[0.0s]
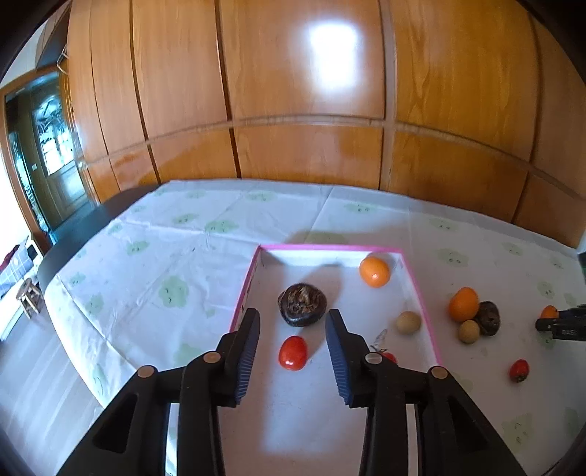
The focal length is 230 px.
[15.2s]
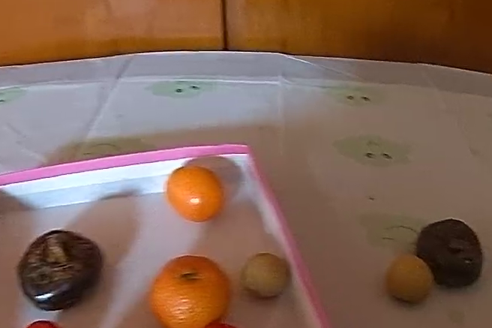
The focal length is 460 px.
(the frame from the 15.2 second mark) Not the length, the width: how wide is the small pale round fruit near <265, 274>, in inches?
Something like 1.0 inches.
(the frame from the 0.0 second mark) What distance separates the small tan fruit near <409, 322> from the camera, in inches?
Looks like 7.6 inches.
